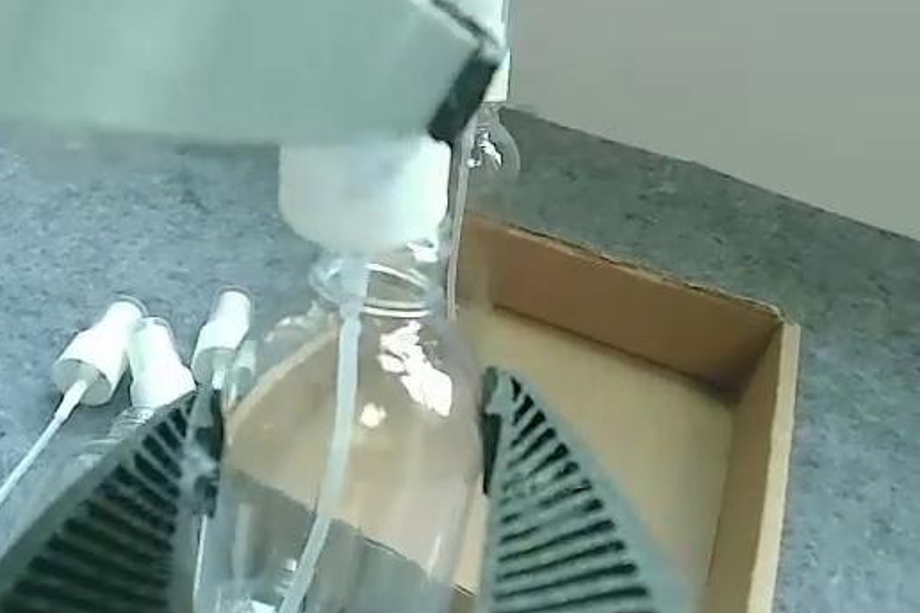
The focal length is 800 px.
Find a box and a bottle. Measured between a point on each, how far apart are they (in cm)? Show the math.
Box: pixel (667, 373), depth ≈ 32.2 cm
Bottle: pixel (352, 455), depth ≈ 11.7 cm
Offset across the image ≈ 12.3 cm
Depth offset = 32.2 - 11.7 = 20.5 cm
Straight-line distance = sqrt(offset across the image^2 + depth offset^2) = sqrt(12.3^2 + 20.5^2) = 23.9 cm
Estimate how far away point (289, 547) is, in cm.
12.1
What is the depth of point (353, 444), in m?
0.117
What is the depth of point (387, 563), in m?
0.122
